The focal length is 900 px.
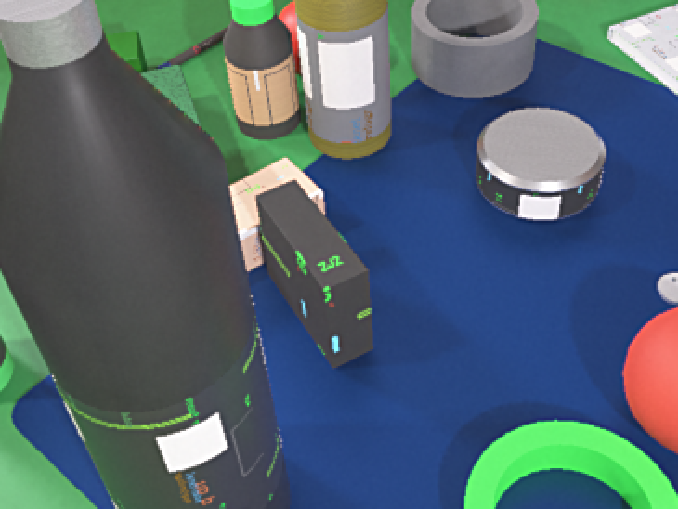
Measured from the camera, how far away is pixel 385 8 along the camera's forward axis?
59.8cm

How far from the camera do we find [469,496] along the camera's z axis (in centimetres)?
45.8

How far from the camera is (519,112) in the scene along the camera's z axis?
0.638 metres

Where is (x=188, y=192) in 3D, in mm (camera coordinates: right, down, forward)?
(-50, -21, 298)

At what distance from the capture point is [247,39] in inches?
24.91

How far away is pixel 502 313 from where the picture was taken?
0.564 meters

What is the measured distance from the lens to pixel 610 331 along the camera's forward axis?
0.550 metres

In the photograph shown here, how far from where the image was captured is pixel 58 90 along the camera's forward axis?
0.268 meters

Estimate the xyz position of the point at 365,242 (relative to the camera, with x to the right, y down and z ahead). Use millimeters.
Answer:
(17, -8, 611)

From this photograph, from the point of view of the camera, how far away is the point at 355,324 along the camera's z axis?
52.4 centimetres

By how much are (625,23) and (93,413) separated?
57.1 centimetres

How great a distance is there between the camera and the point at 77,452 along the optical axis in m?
0.515

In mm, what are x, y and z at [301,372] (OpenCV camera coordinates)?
(-22, 70, 543)
